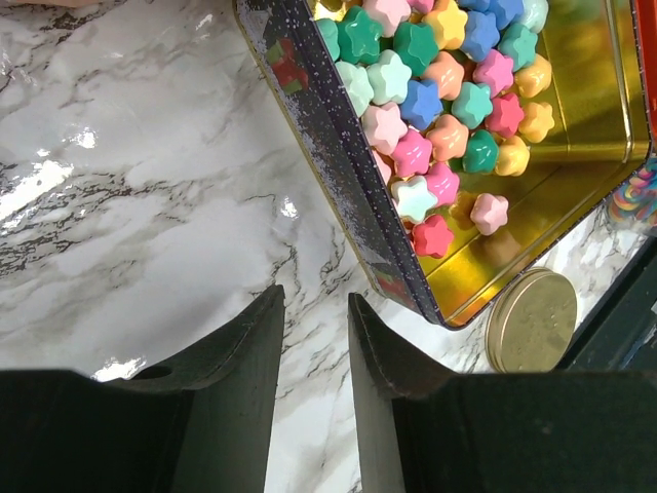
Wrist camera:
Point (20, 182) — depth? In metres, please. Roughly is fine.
Roughly 0.14 metres.

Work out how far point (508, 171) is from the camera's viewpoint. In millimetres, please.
It's about 231 millimetres away.

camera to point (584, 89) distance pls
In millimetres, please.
It's roughly 236 millimetres from the lens.

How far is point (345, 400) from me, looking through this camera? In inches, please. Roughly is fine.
Somewhere near 9 inches.

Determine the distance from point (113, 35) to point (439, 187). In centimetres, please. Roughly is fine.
My estimate is 16 centimetres.

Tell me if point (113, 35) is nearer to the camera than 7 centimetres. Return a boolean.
False

